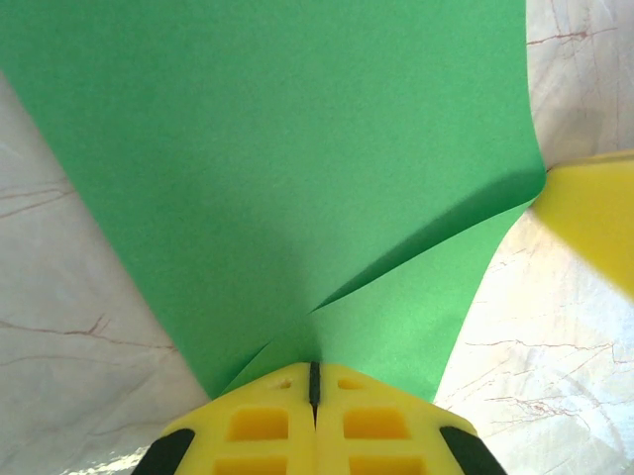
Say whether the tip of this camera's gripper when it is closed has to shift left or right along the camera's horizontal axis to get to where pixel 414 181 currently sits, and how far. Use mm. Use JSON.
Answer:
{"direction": "right", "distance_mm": 23}

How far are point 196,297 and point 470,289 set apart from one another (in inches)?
3.01

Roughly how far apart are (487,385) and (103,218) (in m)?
0.13

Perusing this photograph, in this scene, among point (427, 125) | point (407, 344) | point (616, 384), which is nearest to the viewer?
point (427, 125)

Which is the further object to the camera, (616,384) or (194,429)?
(616,384)

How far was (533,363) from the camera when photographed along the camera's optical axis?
0.476 ft

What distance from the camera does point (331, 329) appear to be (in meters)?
0.09

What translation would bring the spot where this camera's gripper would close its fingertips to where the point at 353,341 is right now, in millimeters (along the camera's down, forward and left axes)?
(-10, 3, -9)

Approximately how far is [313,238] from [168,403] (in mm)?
44

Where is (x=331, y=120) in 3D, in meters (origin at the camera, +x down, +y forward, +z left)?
(-0.022, 0.074, -0.004)

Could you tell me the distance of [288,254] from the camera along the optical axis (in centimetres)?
7.9

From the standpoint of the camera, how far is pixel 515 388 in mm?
145

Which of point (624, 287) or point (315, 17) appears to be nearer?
point (315, 17)

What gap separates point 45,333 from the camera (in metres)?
0.06

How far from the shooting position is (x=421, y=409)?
0.225 feet

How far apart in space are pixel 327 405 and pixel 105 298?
43 millimetres

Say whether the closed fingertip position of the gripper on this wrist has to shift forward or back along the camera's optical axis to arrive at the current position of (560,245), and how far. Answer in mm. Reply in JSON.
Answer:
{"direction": "forward", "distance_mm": 33}

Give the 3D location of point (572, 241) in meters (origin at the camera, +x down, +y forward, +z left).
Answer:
(0.001, 0.098, -0.066)

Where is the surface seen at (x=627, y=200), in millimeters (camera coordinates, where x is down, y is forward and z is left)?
(-9, 87, -71)

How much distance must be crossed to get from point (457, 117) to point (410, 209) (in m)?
0.02

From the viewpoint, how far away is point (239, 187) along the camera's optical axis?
0.07 meters

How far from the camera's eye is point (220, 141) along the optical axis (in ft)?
0.21

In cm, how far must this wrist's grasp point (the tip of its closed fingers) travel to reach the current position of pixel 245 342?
2.3

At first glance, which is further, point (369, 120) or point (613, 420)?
point (613, 420)

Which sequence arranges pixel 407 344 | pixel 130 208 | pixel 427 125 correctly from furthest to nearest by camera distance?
pixel 407 344
pixel 427 125
pixel 130 208

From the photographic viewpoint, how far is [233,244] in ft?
0.24

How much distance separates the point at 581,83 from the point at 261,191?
0.309 feet
